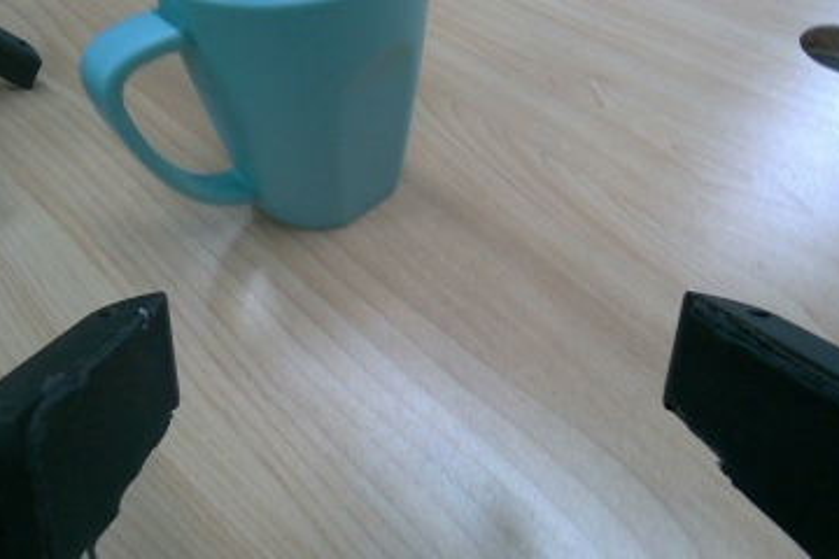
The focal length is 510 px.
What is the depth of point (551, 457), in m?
0.162
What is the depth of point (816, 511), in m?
0.066
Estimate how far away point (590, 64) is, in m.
0.270
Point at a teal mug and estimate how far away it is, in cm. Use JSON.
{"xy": [301, 64], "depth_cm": 14.1}
